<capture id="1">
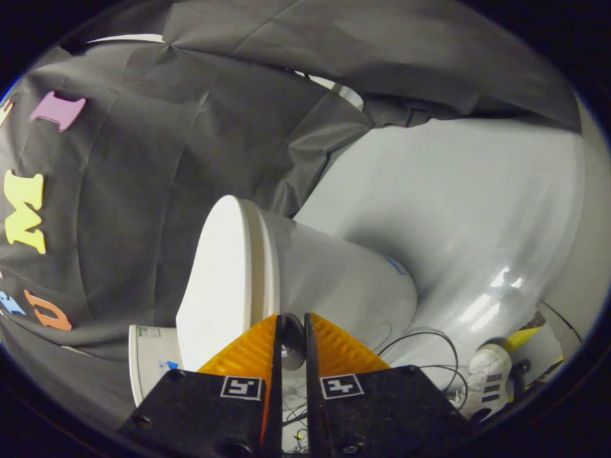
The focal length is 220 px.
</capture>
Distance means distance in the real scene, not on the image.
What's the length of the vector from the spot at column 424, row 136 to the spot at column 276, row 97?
52.9 cm.

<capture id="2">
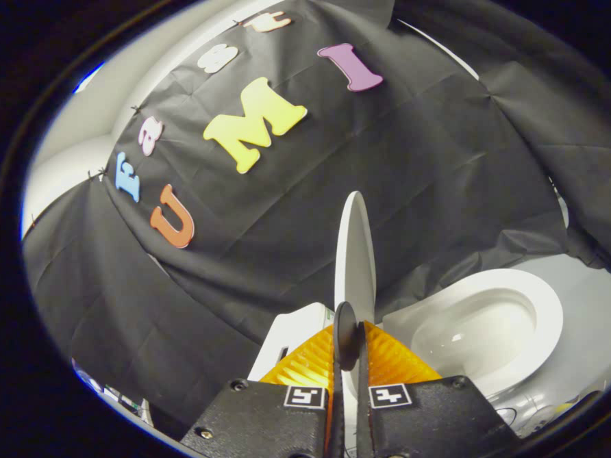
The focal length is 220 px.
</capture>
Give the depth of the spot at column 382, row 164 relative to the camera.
85.1 cm.

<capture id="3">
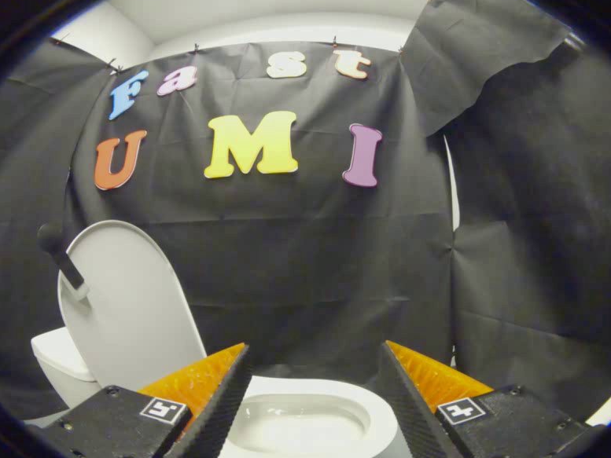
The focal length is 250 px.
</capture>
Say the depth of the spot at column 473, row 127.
65.0 cm.

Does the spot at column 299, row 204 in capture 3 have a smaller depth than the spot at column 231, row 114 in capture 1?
No.

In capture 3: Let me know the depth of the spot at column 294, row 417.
41.3 cm.

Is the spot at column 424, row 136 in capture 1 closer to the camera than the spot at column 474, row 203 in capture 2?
Yes.

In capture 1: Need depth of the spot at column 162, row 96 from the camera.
56.0 cm.

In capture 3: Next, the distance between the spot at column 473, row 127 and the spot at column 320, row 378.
140.7 cm.

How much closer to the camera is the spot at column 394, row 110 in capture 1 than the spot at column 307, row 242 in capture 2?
47.4 cm.

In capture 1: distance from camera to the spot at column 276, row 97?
66.9 cm.

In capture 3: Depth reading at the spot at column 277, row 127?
100.2 cm.

